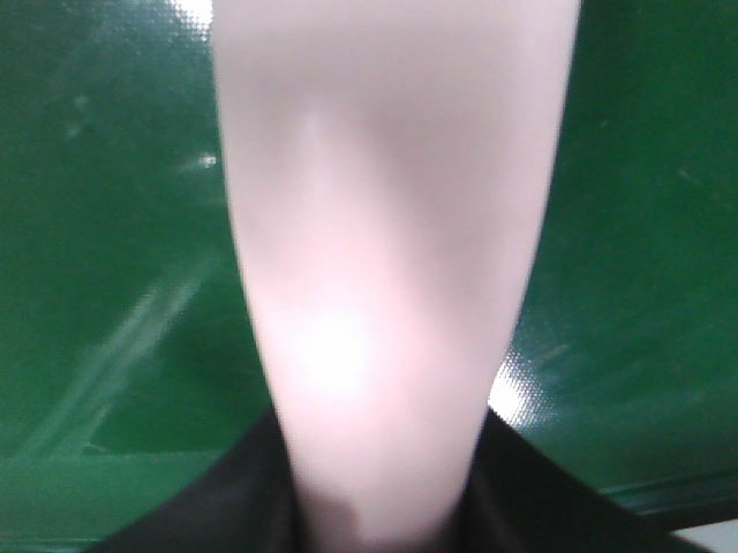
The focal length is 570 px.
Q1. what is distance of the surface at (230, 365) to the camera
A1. 15 centimetres

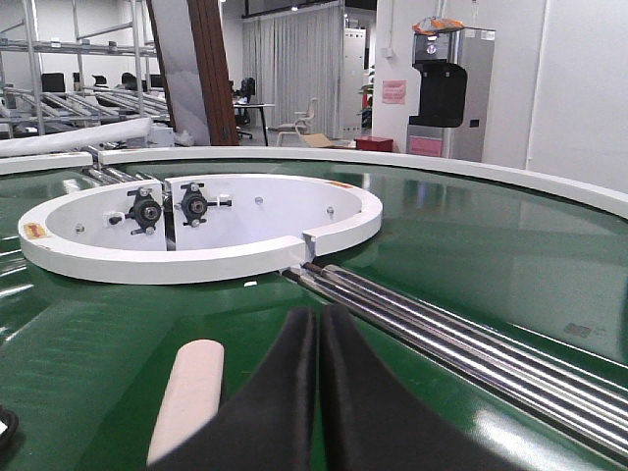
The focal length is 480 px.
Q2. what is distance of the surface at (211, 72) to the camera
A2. 204 centimetres

